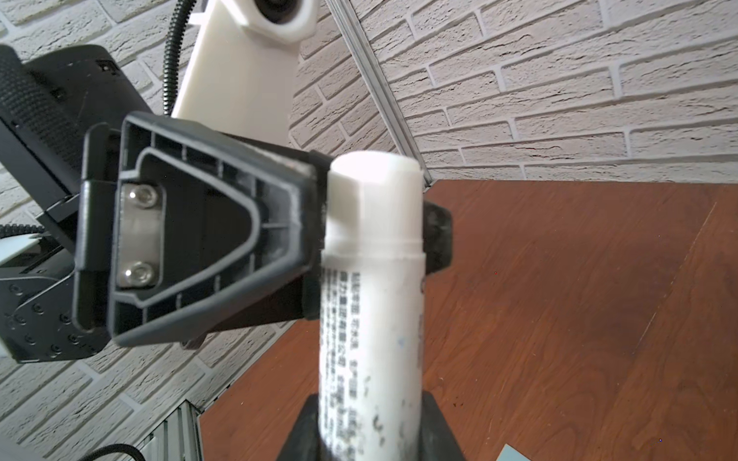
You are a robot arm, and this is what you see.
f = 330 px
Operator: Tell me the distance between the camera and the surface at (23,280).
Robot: about 176 millimetres
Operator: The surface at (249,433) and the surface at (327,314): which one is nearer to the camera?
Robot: the surface at (327,314)
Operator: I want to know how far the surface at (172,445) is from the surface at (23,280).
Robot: about 542 millimetres
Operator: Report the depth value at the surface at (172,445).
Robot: about 581 millimetres
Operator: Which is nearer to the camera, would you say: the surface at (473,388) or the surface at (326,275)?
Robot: the surface at (326,275)
